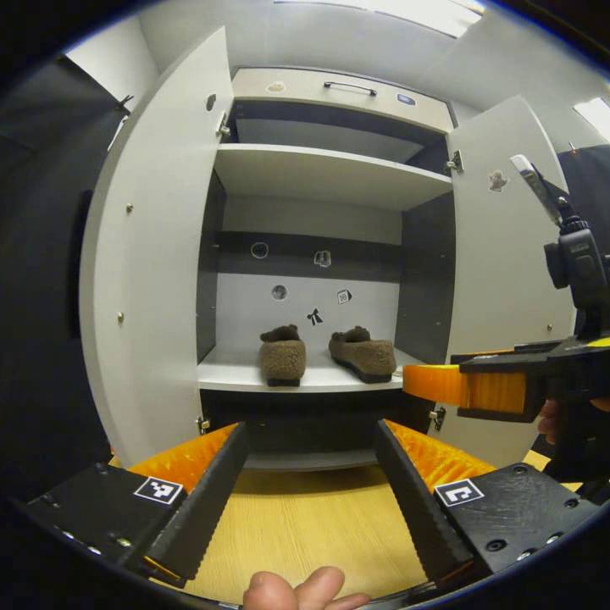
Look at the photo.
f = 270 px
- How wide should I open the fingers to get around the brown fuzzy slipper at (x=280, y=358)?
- Roughly 8.0 cm
